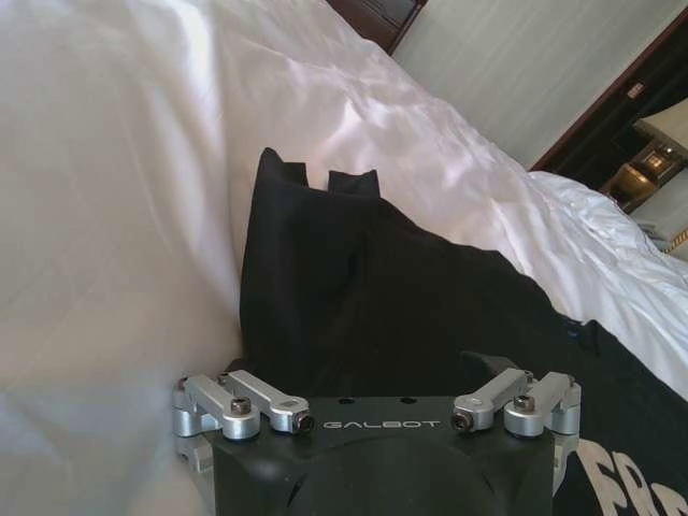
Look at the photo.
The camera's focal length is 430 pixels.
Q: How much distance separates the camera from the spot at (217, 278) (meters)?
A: 0.172
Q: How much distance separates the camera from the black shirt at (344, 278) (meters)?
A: 0.223
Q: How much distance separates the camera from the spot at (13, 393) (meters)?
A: 0.089
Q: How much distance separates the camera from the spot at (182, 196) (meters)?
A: 0.187
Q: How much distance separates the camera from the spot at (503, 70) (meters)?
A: 3.087
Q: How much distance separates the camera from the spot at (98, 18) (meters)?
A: 0.217
